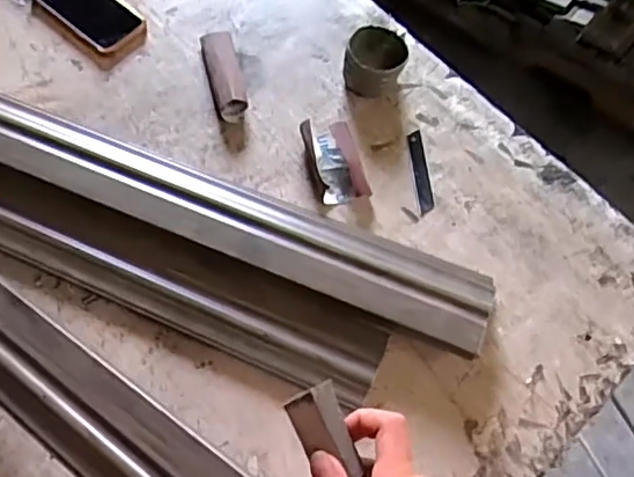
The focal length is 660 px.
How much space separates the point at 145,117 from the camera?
28.85 inches

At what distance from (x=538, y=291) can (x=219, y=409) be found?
0.337 meters

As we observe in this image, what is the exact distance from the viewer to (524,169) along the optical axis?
28.89 inches

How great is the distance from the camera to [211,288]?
2.082 ft

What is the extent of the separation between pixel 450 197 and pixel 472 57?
4.987ft

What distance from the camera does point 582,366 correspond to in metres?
0.639

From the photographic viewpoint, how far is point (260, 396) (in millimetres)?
606

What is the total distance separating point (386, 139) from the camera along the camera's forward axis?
0.741m

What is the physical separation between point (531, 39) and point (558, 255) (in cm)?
140.4

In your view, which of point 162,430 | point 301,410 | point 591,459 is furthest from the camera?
point 591,459

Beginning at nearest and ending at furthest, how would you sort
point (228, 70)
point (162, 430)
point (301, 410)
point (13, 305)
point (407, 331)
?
point (301, 410) < point (162, 430) < point (13, 305) < point (407, 331) < point (228, 70)

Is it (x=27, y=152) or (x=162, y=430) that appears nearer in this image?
(x=162, y=430)

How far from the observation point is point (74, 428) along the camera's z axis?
1.577 feet

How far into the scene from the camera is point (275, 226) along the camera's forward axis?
64.1 centimetres

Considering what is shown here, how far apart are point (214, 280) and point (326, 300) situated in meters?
0.110

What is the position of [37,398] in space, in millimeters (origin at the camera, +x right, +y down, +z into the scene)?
(-211, 121, 500)

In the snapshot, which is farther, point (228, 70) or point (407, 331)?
point (228, 70)

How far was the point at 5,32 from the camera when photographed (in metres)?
0.775

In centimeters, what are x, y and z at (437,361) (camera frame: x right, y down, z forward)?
(11.6, 11.8, 63.2)

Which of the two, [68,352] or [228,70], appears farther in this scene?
[228,70]

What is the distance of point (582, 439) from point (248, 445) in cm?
111.2

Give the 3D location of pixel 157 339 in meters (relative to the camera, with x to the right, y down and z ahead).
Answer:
(-0.151, 0.096, 0.627)

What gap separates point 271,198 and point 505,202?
0.253m
